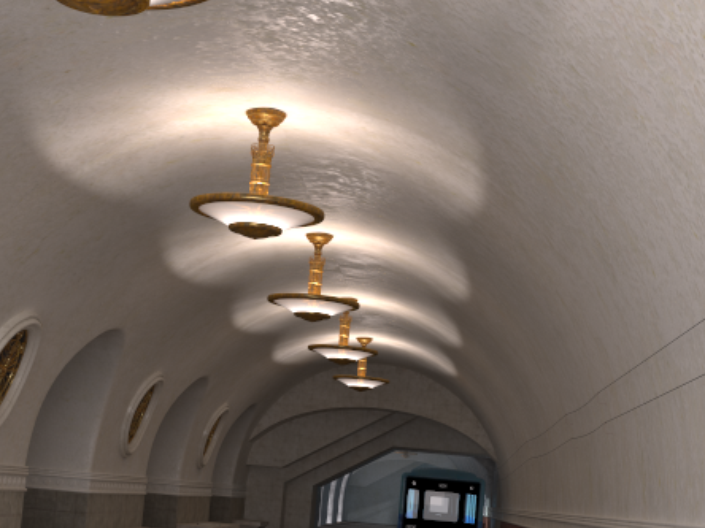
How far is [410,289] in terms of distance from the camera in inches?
700

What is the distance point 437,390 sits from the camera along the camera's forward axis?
2934 centimetres

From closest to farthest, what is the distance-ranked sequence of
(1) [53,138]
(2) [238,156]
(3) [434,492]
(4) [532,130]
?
1. (4) [532,130]
2. (1) [53,138]
3. (2) [238,156]
4. (3) [434,492]

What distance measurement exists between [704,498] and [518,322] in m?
6.83

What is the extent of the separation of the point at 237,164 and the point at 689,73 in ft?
23.6

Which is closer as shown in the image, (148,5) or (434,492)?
(148,5)

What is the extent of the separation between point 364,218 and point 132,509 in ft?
24.1

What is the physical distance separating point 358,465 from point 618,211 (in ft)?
83.7

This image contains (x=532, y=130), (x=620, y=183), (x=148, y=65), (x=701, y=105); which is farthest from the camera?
(x=148, y=65)

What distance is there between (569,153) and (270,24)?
80.9 inches

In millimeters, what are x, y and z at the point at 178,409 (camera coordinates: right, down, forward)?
(-2823, 2370, 22686)

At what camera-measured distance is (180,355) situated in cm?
1914

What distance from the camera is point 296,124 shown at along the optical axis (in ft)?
35.6

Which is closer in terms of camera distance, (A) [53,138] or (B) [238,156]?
(A) [53,138]

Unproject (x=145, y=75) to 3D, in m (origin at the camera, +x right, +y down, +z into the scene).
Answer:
(-1.39, -1.26, 9.54)

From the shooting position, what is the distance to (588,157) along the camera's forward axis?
7461 mm

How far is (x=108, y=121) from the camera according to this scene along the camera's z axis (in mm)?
10243

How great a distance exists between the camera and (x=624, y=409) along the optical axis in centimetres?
984

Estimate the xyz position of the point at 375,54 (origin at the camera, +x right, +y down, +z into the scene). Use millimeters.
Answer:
(136, -1258, 8611)

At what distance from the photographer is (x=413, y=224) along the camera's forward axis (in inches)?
528

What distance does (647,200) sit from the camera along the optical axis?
6895mm

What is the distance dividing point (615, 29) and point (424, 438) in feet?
86.4

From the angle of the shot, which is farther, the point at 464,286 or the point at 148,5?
the point at 464,286
